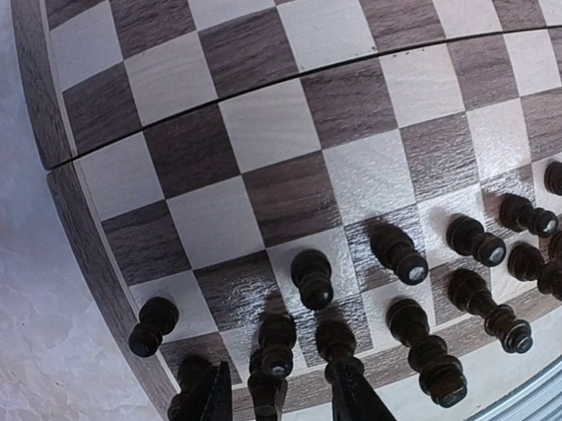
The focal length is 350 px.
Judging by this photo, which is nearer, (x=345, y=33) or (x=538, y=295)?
(x=345, y=33)

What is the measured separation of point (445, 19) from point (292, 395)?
17.9 centimetres

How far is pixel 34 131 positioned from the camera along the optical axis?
0.397 ft

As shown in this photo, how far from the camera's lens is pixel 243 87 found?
0.12 m

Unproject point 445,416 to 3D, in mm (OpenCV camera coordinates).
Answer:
(110, 137, 187)

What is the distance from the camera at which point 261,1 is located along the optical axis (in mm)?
113

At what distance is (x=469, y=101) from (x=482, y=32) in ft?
0.10

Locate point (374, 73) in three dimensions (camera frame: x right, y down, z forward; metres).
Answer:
(0.035, -0.051, 0.119)

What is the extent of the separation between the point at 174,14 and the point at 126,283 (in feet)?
0.36

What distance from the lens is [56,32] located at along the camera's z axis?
11.3 cm

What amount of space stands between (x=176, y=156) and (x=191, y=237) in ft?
0.10

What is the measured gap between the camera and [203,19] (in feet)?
0.38

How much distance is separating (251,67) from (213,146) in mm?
32

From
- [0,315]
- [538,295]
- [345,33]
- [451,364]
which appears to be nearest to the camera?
[451,364]

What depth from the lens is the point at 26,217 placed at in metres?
0.15

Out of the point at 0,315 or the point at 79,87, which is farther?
the point at 0,315

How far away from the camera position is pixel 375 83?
12.0 centimetres

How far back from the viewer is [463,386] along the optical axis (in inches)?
3.46

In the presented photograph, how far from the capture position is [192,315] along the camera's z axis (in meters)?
0.14

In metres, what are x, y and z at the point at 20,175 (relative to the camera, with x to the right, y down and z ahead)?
(-0.140, -0.019, 0.150)

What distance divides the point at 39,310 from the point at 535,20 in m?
0.30

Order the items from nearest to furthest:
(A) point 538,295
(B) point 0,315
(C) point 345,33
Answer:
1. (C) point 345,33
2. (A) point 538,295
3. (B) point 0,315

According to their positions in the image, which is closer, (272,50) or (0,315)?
(272,50)
